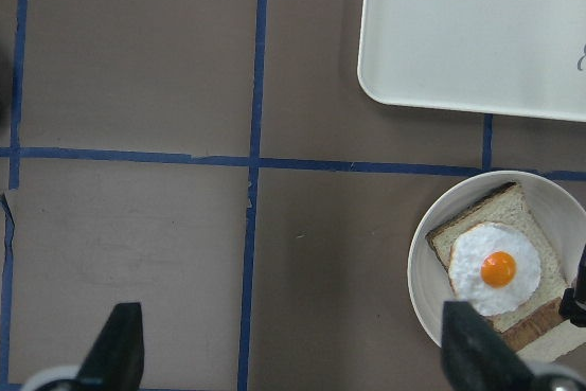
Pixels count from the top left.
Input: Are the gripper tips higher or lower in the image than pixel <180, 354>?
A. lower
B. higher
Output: B.
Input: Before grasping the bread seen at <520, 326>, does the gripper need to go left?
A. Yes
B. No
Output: B.
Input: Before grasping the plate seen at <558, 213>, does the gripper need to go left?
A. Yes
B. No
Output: B.
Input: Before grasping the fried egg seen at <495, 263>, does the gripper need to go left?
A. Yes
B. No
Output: B.
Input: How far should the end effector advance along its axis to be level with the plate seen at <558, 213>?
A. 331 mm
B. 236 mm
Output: A.
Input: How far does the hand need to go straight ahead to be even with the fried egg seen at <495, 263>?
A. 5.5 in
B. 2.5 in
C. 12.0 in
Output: C.
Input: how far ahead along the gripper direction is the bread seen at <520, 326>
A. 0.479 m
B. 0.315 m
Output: B.
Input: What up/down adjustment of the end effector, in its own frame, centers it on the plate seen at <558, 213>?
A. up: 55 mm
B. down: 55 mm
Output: B.
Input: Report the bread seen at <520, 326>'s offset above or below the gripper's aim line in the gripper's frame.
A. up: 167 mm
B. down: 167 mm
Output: B.
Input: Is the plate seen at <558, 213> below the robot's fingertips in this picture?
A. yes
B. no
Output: B.
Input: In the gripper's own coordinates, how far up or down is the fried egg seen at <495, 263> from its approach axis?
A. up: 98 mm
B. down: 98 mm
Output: B.
